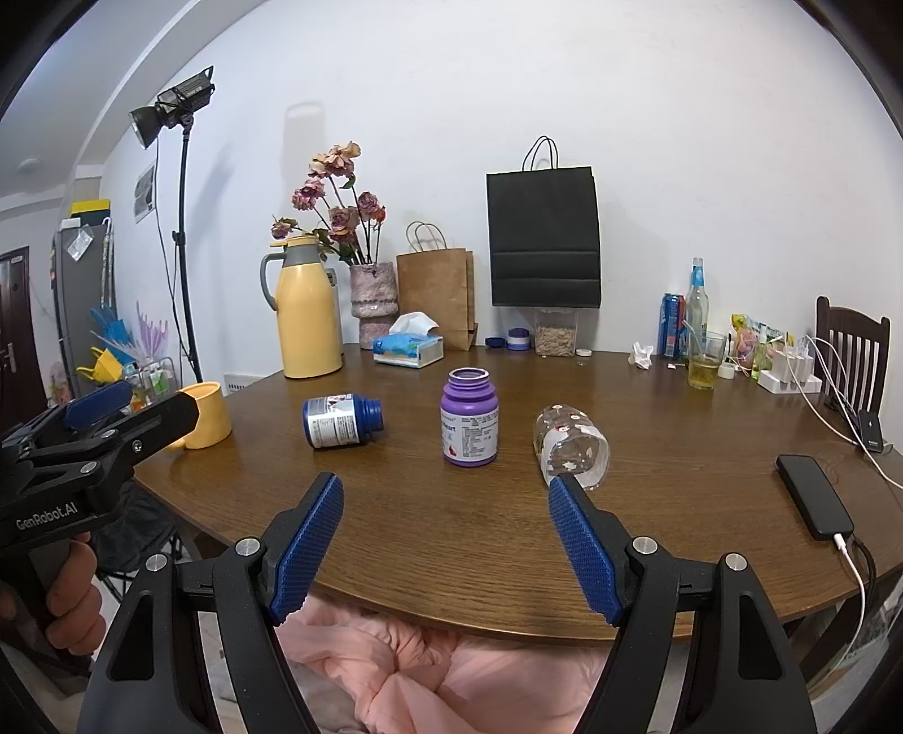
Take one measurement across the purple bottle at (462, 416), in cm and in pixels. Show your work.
Actual size: about 6.0 cm
Endpoints: (441, 416), (498, 416)
Size in pixels = 498 - 441 = 57 px
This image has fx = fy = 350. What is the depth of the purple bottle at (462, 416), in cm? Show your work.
Depth = focal length * actual size / size in pixels = 350 * 6.0 / 57 = 36.8 cm
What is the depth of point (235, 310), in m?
1.235
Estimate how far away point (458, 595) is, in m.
0.213
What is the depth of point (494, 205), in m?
0.723
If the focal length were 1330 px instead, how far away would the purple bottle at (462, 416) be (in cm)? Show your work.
Depth = focal length * actual size / size in pixels = 1330 * 6.0 / 57 = 140.0 cm
